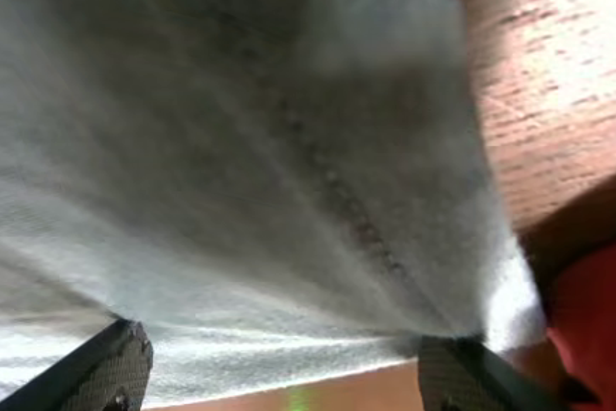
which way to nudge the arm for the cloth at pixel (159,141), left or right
left

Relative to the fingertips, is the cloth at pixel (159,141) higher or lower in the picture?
higher

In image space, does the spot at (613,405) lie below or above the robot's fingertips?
below

